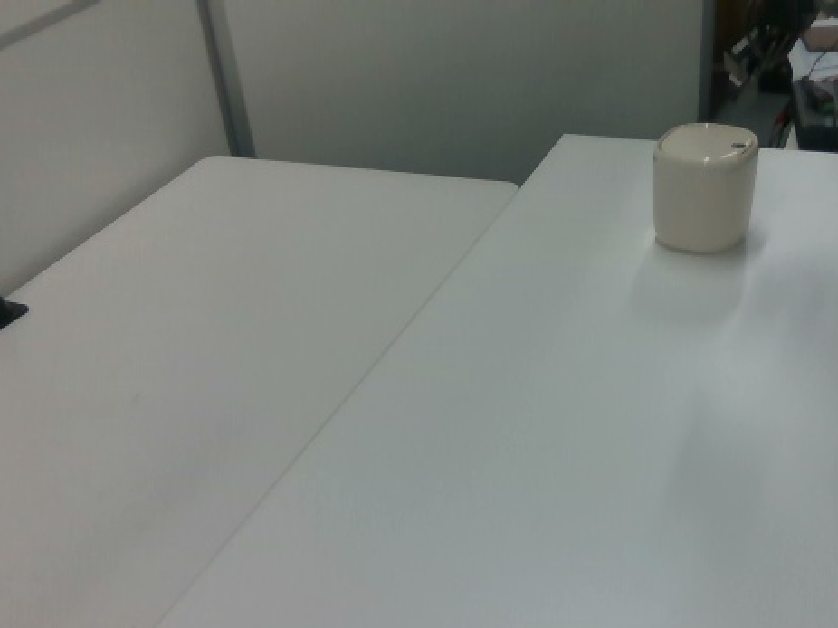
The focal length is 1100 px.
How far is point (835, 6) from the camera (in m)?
1.071
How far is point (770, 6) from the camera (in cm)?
123.3
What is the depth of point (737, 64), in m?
1.272
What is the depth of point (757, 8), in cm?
124.9
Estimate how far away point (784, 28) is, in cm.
124.3
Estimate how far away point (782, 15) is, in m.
1.232
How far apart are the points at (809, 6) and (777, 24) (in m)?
0.040
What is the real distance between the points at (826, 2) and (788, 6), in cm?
15.7
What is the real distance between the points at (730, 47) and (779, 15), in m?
0.065
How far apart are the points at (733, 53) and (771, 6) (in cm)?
6.5
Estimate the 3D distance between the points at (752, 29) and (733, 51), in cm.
3.1
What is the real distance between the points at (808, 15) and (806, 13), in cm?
0.3
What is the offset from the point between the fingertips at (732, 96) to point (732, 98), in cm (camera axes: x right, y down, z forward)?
-0.3, 0.7, -1.4
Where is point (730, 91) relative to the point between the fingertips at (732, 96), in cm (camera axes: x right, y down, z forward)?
-0.6, -0.1, -1.7
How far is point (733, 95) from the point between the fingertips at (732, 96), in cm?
2.0
